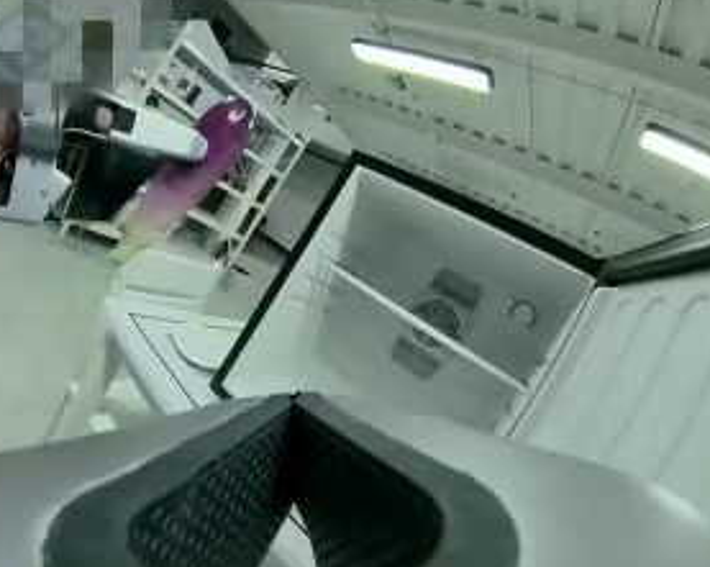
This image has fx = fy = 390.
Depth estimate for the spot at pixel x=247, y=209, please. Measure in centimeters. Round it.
427cm
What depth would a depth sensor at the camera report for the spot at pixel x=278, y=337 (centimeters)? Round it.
66cm
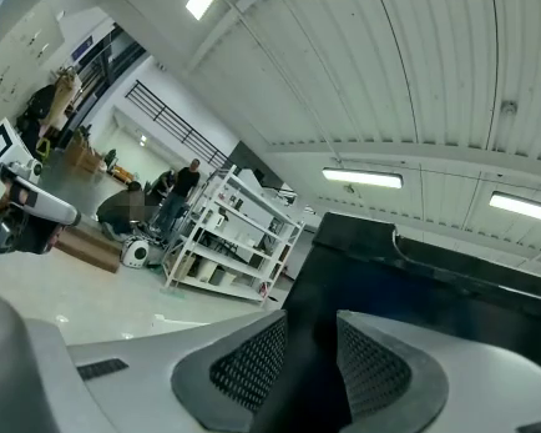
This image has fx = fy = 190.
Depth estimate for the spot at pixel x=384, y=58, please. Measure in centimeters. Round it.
108cm
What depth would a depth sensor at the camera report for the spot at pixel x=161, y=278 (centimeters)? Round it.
275cm
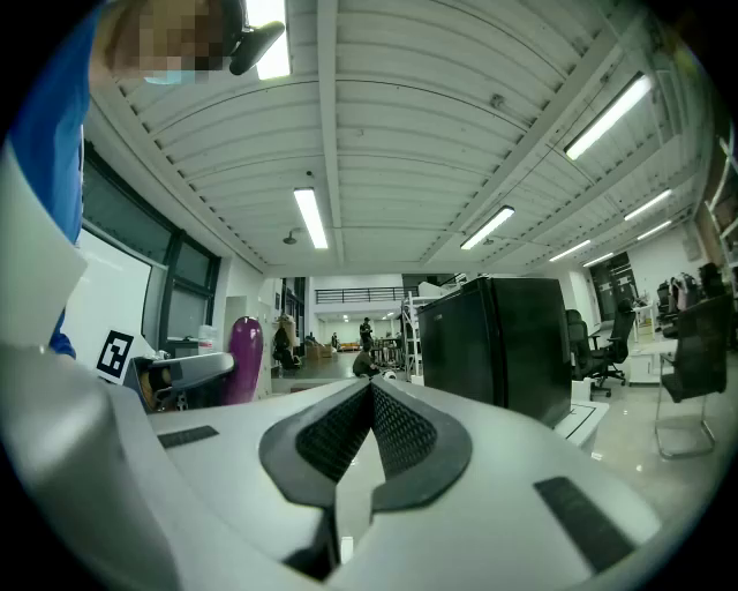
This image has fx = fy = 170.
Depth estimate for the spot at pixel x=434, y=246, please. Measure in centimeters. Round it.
349cm
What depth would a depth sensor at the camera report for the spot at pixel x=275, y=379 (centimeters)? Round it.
318cm
